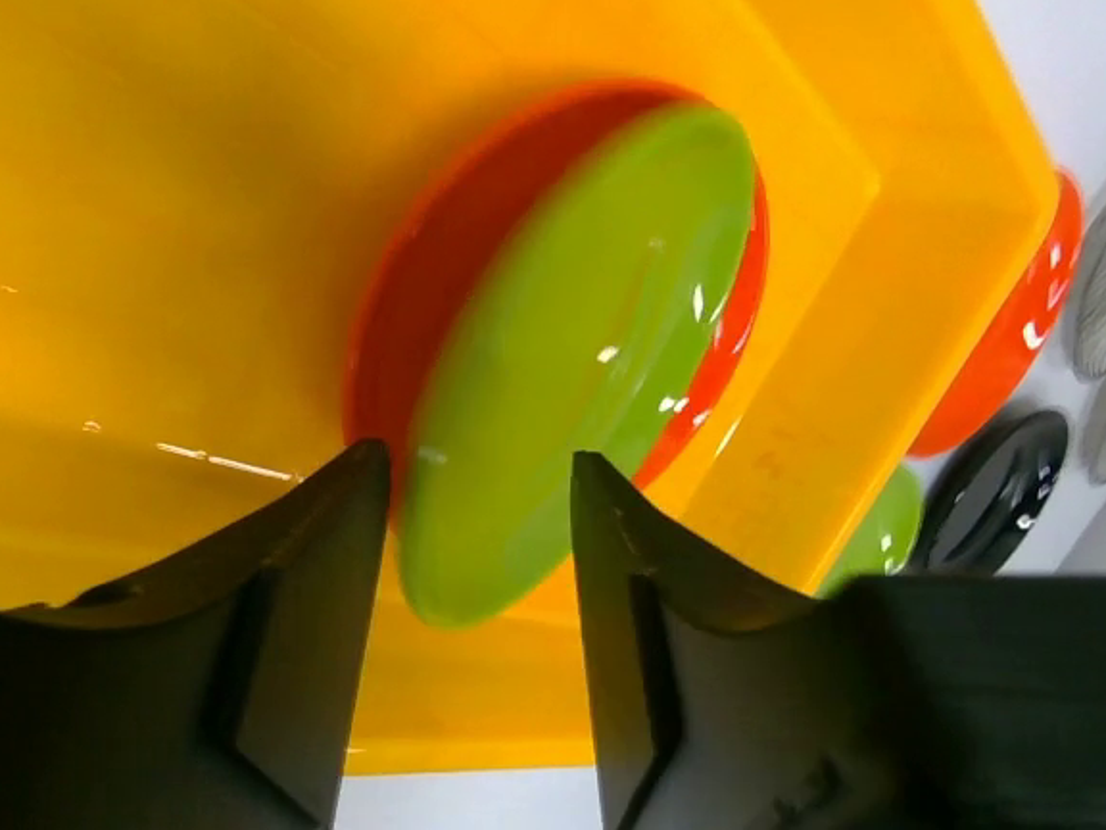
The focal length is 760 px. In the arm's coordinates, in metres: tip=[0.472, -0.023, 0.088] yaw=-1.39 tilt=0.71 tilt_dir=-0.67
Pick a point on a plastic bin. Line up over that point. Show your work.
Plastic bin: at (169, 118)
Where the gripper would land: (442, 432)
Offset right in the picture ≈ -0.035 m
Offset up in the picture ≈ 0.060 m
Picture right, in the arm's axes = (cos(yaw), sin(yaw)) = (cos(-1.39), sin(-1.39)) = (0.180, -0.984)
Picture up, in the arm's axes = (-sin(yaw), cos(yaw)) = (0.984, 0.180)
Move = offset right × picture right + offset up × picture up = -0.035 × (0.180, -0.984) + 0.060 × (0.984, 0.180) = (0.053, 0.045) m
New position = tip + move = (0.472, -0.023) + (0.053, 0.045) = (0.525, 0.022) m
Length of the move = √(0.053² + 0.045²) = 0.070 m
Lined up before moving (within 0.02 m)? 0.070 ≥ 0.02, so no
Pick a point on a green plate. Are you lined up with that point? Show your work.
Green plate: at (882, 542)
Where the gripper would land: (442, 432)
Offset right in the picture ≈ 0.291 m
Offset up in the picture ≈ -0.178 m
Picture right, in the arm's axes = (cos(yaw), sin(yaw)) = (cos(-1.39), sin(-1.39)) = (0.180, -0.984)
Picture up, in the arm's axes = (-sin(yaw), cos(yaw)) = (0.984, 0.180)
Move = offset right × picture right + offset up × picture up = 0.291 × (0.180, -0.984) + (-0.178) × (0.984, 0.180) = (-0.123, -0.318) m
New position = tip + move = (0.472, -0.023) + (-0.123, -0.318) = (0.349, -0.341) m
Length of the move = √((-0.123)² + (-0.318)²) = 0.341 m
Lined up (within 0.02 m)? 0.341 ≥ 0.02, so no
